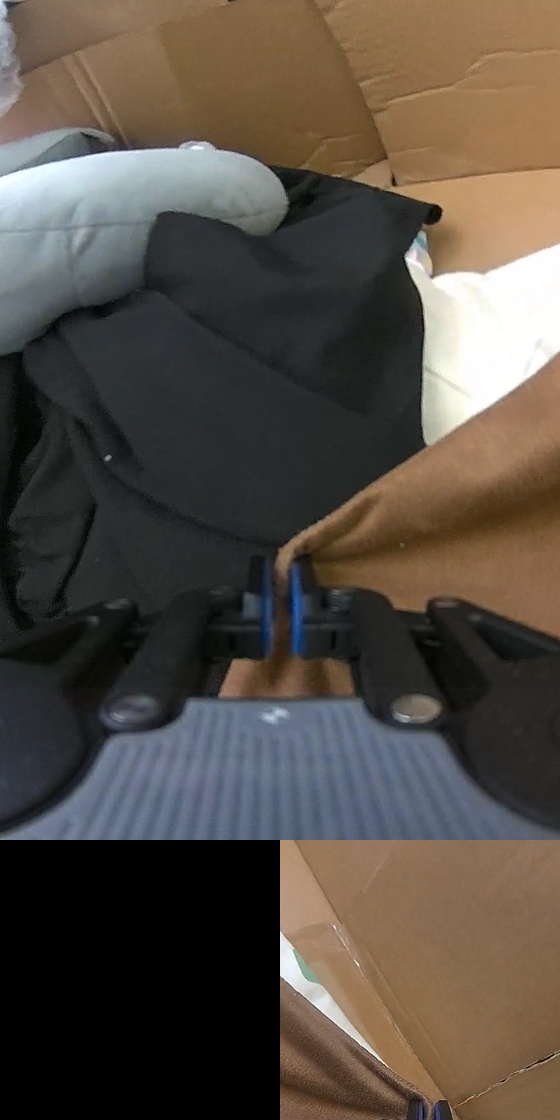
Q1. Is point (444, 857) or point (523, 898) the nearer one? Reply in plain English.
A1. The nearer one is point (523, 898).

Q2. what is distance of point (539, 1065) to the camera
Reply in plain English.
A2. Looks like 18.6cm.

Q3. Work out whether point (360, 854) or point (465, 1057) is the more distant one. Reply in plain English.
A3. Point (360, 854).

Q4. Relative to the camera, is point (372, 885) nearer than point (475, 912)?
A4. No.

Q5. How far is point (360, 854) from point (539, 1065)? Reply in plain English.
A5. The distance is about 24.6cm.

